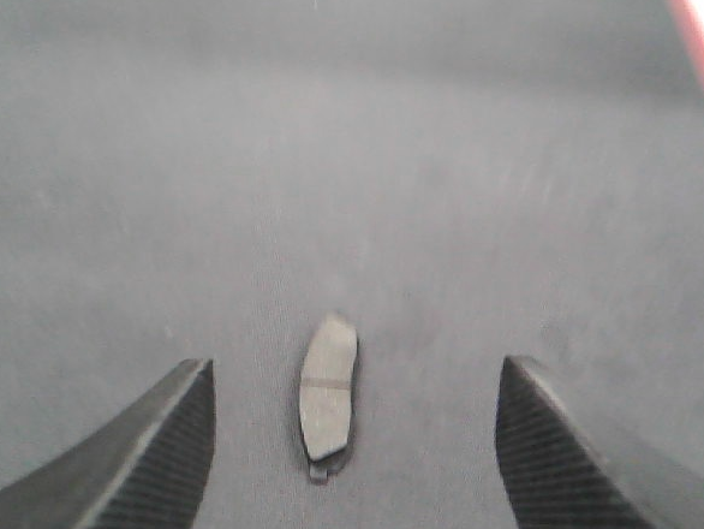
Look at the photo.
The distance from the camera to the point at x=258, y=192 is 20.2in.
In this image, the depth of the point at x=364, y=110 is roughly 23.6in.
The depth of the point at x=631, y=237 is 19.4in.
